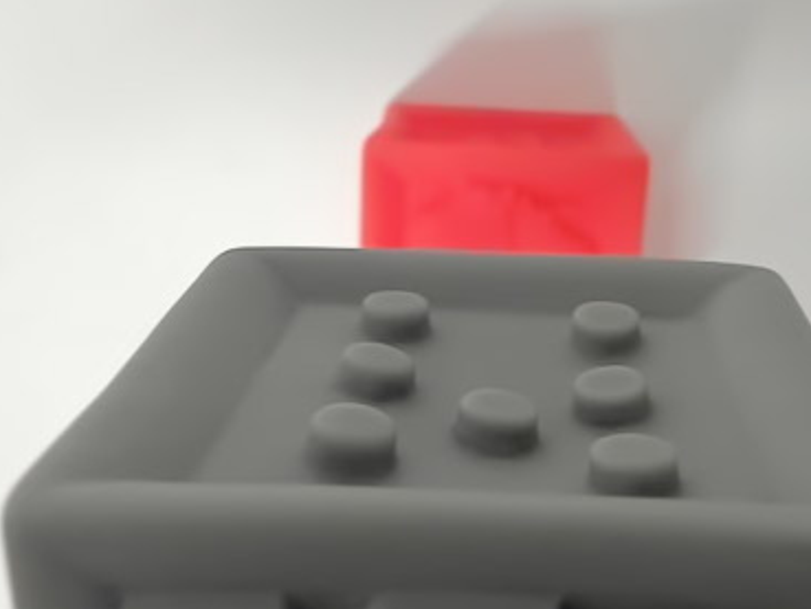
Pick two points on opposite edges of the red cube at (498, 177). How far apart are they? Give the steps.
Actual span ≈ 5.3 cm
Edges: (363, 173), (646, 183)
Span in pixels = √((646 - 363)² + (183 - 173)²) = 283 px
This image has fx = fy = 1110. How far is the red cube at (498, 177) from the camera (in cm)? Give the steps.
Distance from the camera = focal length × actual span / span in pixels = 1110 × 5.3 / 283 = 20.8 cm
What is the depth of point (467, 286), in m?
0.102
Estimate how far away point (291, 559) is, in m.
0.069
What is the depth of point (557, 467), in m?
0.076
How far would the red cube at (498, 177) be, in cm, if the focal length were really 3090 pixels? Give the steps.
Distance from the camera = focal length × actual span / span in pixels = 3090 × 5.3 / 283 = 57.9 cm
